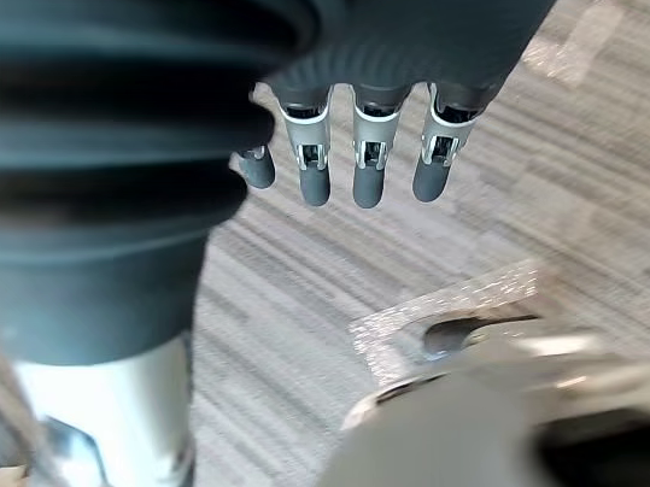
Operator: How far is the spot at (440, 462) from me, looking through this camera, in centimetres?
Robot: 12.8cm
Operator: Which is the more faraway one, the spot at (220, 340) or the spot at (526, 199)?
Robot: The spot at (220, 340)
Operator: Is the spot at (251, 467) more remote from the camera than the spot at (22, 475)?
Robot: No
